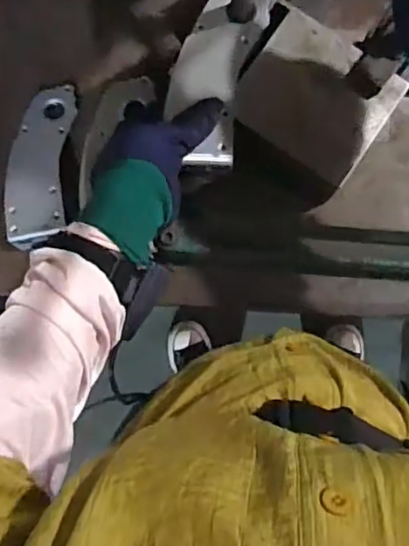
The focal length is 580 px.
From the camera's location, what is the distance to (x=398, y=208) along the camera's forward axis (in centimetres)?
55.8

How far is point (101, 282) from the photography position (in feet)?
1.371

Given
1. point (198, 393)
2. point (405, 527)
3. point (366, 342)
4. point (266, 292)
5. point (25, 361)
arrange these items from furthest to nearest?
point (366, 342) → point (266, 292) → point (198, 393) → point (25, 361) → point (405, 527)

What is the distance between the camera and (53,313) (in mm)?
407

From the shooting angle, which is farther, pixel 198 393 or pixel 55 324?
pixel 198 393

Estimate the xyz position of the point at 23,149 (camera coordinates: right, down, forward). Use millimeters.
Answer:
(-195, -134, 631)

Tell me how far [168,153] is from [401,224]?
0.810ft

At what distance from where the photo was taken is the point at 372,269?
60.2 cm

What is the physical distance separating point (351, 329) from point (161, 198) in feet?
3.219

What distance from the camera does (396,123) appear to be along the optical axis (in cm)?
56.6

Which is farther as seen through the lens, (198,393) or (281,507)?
(198,393)

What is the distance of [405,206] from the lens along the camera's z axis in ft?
1.828

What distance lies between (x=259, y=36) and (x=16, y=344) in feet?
1.067

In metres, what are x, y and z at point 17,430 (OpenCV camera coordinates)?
(-0.119, 0.099, 0.386)

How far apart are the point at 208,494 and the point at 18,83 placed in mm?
573

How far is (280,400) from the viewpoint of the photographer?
392 mm

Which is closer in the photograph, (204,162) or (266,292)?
(204,162)

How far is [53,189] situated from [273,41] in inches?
11.08

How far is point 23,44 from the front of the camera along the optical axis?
2.207ft

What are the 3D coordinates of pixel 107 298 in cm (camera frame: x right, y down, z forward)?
(-6.9, 1.8, 42.2)

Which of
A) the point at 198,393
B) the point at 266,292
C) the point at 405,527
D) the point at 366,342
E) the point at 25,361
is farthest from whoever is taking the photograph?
the point at 366,342

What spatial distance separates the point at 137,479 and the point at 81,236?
0.211m

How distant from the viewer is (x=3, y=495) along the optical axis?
0.340 metres
